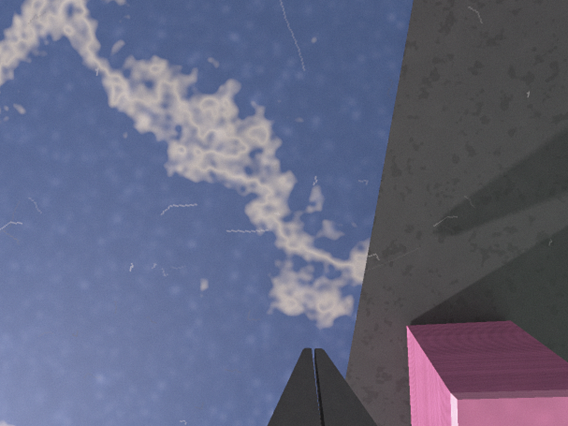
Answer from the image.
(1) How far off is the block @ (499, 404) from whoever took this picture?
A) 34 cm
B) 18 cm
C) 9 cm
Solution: C) 9 cm
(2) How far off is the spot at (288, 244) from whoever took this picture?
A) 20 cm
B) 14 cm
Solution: B) 14 cm
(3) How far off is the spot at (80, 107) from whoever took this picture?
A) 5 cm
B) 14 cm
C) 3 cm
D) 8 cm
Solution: B) 14 cm
